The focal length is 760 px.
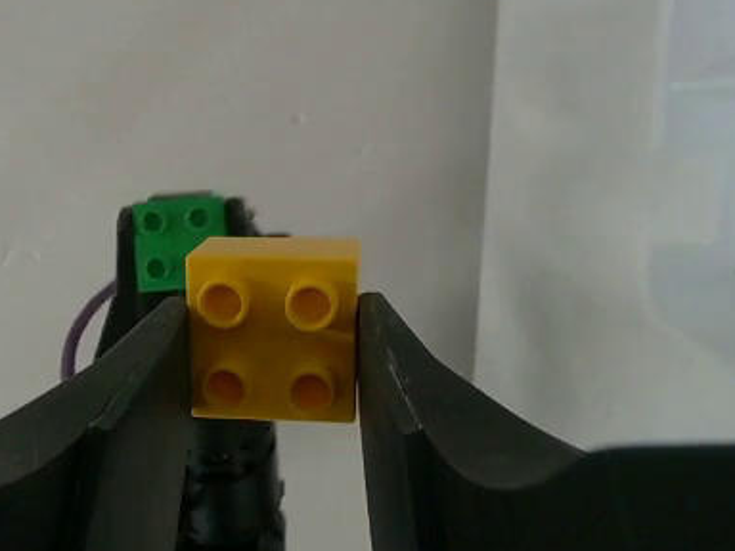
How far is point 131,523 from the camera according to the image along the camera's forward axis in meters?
0.091

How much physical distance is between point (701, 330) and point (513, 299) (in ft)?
1.022

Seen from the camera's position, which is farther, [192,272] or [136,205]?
[136,205]

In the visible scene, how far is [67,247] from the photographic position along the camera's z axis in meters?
0.696

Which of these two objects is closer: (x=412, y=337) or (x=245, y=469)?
(x=412, y=337)

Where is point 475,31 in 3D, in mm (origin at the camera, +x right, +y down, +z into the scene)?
(99, -225, 689)

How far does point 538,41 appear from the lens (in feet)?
1.698

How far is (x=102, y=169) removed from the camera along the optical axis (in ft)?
2.235

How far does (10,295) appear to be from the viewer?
2.298 feet

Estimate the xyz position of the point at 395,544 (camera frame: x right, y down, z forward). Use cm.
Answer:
(0.3, 3.0, 8.8)

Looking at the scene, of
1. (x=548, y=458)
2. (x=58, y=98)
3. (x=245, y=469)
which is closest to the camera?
(x=548, y=458)

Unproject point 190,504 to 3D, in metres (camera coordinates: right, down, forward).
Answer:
(-0.089, 0.114, 0.380)

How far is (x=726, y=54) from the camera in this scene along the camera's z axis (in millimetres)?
258

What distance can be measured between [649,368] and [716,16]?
6.47 inches

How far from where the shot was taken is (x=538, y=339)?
0.522 m

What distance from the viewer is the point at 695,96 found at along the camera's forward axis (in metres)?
0.260

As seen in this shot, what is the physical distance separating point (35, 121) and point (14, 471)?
67.6 centimetres

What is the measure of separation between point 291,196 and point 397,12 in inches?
7.68

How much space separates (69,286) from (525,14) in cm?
47.5

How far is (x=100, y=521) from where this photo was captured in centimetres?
7.7

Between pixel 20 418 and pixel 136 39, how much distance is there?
0.638 meters

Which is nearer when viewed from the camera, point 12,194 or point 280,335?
point 280,335

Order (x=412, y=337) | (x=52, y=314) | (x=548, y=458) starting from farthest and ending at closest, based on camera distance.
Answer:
(x=52, y=314) > (x=412, y=337) > (x=548, y=458)
